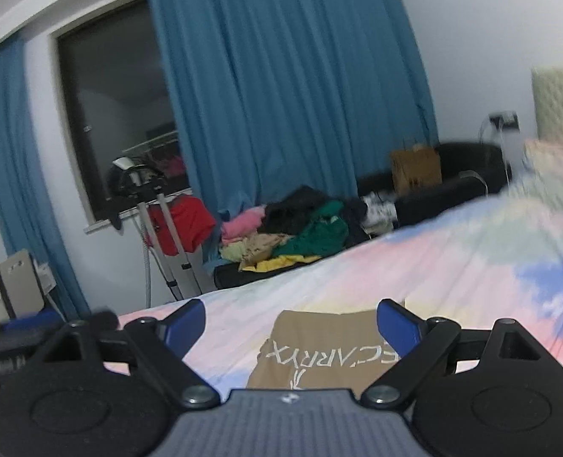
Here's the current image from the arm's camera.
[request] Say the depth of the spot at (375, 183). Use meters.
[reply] 1.82 m
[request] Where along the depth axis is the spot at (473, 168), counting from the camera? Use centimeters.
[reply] 140 cm
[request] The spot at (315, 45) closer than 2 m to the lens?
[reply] yes
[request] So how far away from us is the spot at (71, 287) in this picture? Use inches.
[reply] 69 in
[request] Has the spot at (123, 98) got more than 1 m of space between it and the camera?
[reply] yes
